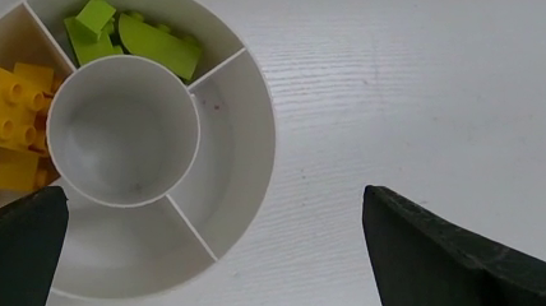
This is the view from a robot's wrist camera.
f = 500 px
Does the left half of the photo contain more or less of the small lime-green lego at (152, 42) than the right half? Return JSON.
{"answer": "more"}

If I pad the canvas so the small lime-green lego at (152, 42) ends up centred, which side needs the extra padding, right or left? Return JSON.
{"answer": "left"}

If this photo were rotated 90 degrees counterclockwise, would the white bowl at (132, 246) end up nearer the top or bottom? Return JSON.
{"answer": "bottom"}

